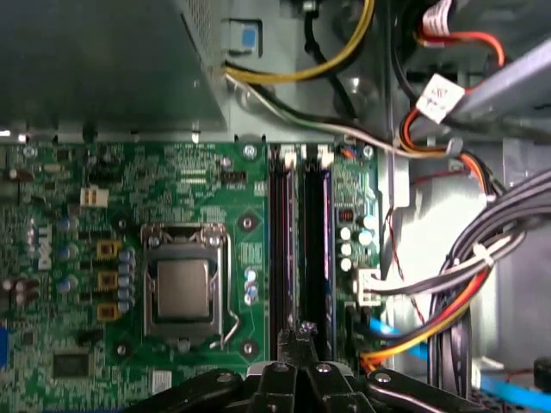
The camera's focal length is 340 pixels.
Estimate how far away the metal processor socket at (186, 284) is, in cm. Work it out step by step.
True size ≈ 6.9 cm
Edges: (185, 224), (187, 341)
Size in pixels = √((187 - 185)² + (341 - 224)²) = 117 px
Depth = focal length × true size / size in pixels = 340 × 6.9 / 117 = 20.1 cm
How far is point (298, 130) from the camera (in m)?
0.218
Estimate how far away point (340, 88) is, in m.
0.218
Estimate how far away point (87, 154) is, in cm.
20.5
